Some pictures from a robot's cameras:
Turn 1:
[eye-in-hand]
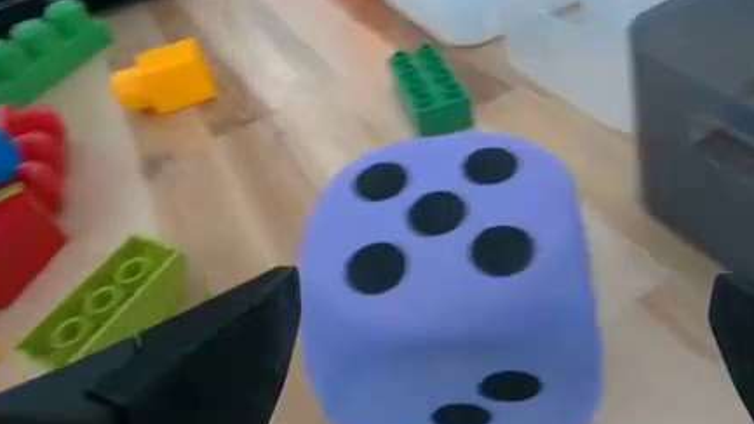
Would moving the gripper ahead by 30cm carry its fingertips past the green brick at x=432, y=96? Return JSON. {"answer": true}
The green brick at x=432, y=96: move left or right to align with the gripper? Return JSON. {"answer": "right"}
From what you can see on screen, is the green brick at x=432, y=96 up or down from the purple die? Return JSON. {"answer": "up"}
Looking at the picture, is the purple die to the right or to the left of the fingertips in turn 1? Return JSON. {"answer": "left"}
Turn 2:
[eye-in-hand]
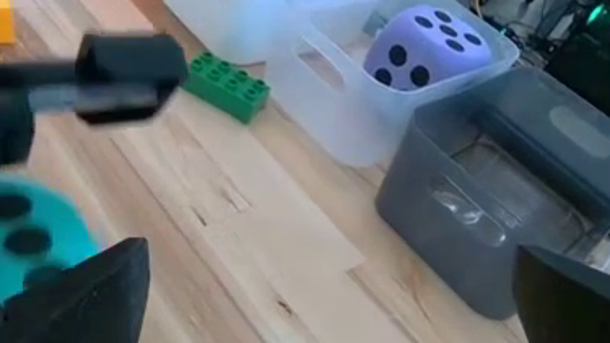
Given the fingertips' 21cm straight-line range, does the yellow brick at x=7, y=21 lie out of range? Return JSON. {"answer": true}
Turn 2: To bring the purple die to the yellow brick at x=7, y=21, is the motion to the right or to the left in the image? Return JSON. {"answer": "left"}
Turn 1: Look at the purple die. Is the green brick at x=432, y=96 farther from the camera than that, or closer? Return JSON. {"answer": "farther"}
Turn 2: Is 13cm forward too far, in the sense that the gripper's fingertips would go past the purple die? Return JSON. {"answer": false}
